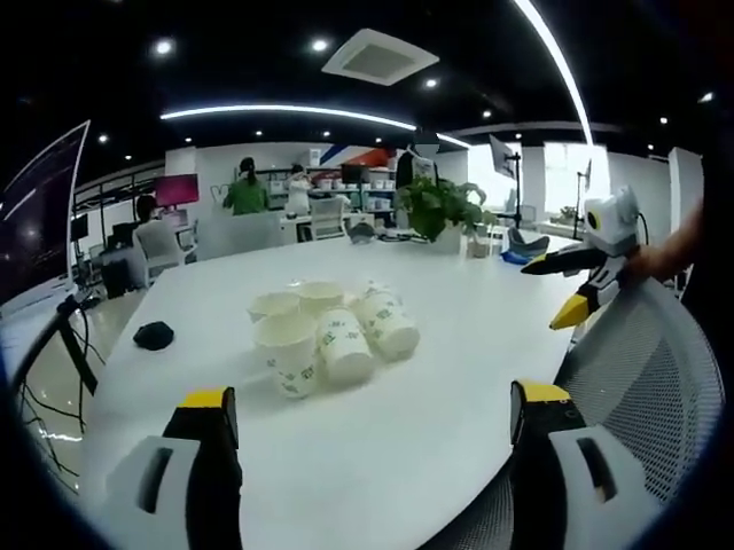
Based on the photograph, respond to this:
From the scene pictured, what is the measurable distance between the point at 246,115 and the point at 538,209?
249.79 inches

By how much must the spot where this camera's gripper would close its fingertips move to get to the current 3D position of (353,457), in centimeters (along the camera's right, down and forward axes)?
(-1.5, 11.5, 4.9)

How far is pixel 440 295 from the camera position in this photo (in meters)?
0.530

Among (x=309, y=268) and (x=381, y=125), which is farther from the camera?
(x=381, y=125)

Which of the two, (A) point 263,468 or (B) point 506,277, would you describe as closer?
(A) point 263,468

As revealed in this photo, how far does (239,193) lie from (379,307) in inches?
92.76

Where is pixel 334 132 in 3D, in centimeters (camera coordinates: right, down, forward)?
(-91.3, -337.9, 503.1)

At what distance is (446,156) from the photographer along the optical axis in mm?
6000

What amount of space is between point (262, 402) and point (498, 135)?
6.403 m

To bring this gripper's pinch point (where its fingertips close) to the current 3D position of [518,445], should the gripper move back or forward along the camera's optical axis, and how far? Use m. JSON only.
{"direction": "back", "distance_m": 0.065}

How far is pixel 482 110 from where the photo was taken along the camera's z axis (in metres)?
3.648

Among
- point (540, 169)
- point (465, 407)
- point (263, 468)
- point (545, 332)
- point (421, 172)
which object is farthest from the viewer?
point (540, 169)

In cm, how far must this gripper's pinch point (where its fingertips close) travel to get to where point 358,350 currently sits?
13.6

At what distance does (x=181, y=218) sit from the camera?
214.9cm

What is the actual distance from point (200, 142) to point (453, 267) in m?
4.984

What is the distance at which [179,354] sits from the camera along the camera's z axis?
0.298m

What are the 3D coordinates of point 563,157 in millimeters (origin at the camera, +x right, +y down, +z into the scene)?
(4198, -2573, 3636)

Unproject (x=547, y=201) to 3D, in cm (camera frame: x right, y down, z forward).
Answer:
(388.9, -163.4, 420.6)

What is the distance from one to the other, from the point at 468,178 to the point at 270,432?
6.526 metres

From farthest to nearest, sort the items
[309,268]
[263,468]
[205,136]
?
[205,136] → [309,268] → [263,468]

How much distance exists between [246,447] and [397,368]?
21.0 cm

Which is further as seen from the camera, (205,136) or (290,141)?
(290,141)

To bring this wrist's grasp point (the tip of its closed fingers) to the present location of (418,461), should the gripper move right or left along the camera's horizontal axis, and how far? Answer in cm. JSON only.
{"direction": "right", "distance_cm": 4.3}

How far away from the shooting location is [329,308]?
315 mm

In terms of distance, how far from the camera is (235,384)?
10.15 inches

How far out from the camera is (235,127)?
3596 millimetres

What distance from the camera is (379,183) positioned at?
19.136 ft
